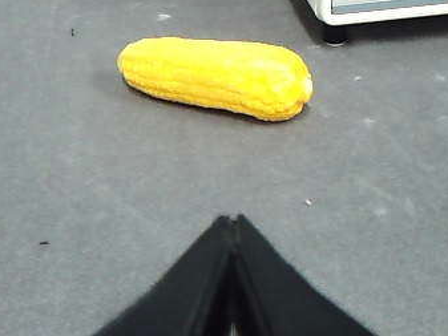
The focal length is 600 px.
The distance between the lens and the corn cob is 363 millimetres.
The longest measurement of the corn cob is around 133 millimetres.
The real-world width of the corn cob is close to 41 millimetres.
